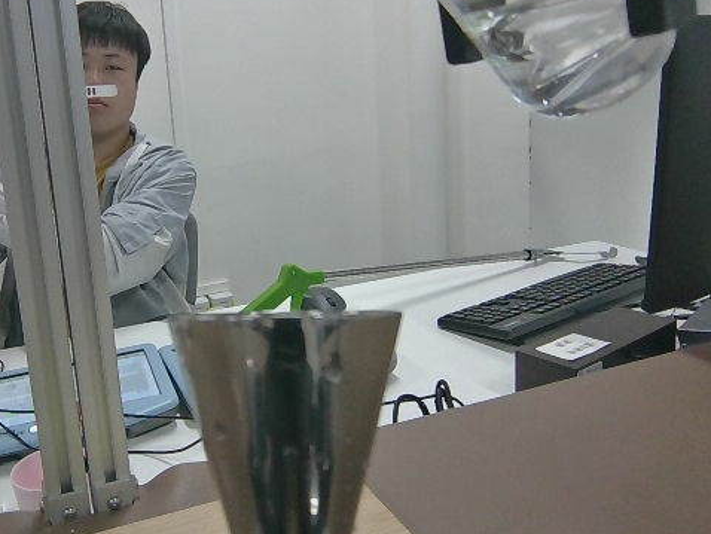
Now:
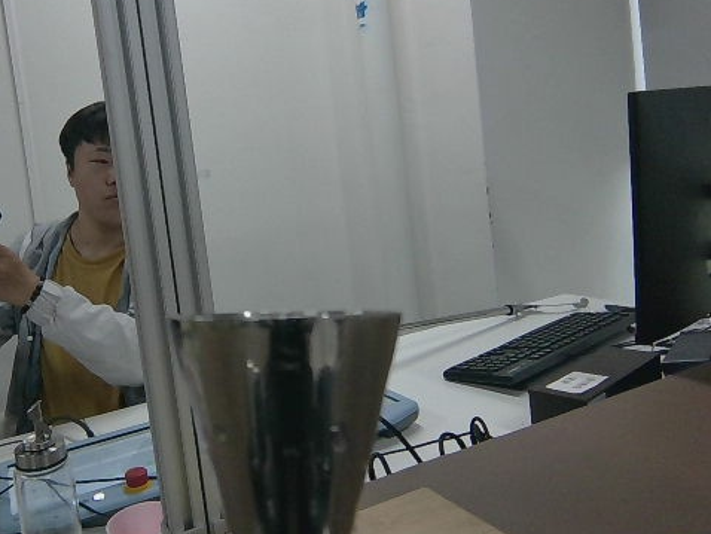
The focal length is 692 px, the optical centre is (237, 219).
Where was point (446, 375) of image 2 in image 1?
[440, 323]
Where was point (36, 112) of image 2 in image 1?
hidden
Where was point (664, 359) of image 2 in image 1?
[681, 326]
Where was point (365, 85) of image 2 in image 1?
[408, 0]
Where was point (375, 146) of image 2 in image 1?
[413, 68]
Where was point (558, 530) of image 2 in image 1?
[486, 533]
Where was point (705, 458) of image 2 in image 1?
[687, 460]
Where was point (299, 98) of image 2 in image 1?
[337, 12]
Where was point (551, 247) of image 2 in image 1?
[594, 188]
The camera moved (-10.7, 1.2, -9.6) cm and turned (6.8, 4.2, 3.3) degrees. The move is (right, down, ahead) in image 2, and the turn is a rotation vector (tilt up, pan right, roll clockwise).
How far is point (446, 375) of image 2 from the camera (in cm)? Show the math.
In image 1: (440, 323)
Lens distortion: small
With the camera's turn undone = (440, 323) rotated by (-6.8, -4.2, -3.3) degrees = (398, 395)
Parallax in x = 398 − 446 = -48 px
Pixels from centre = 398 − 237 = 161 px
Depth = (focal length × move right − pixels from centre × move ahead) / parallax = (692 × (-10.7) − 161 × (-9.6)) / (-48) = (-7404.4 − (-1545.6)) / (-48) = -5858.8 / (-48) = 122.1 cm
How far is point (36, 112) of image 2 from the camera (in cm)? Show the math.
In image 1: hidden, so can't triangulate
Depth by eye ≈ 239.1 cm
